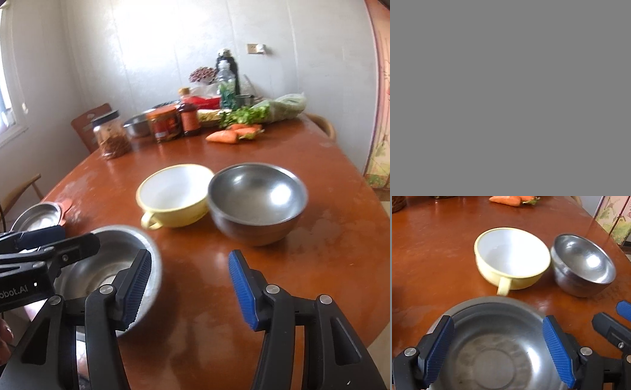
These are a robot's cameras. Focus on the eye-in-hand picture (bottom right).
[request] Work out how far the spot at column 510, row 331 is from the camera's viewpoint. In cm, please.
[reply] The spot at column 510, row 331 sits 20.1 centimetres from the camera.
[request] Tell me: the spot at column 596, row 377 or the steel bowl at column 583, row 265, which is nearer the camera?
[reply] Of the spot at column 596, row 377 and the steel bowl at column 583, row 265, the camera is closer to the spot at column 596, row 377.
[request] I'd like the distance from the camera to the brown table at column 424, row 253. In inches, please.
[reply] The brown table at column 424, row 253 sits 10.4 inches from the camera.
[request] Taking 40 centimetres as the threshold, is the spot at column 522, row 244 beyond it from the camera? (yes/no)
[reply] no
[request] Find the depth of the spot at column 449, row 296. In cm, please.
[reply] The estimated depth of the spot at column 449, row 296 from the camera is 22.3 centimetres.
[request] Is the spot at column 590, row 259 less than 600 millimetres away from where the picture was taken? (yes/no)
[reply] yes
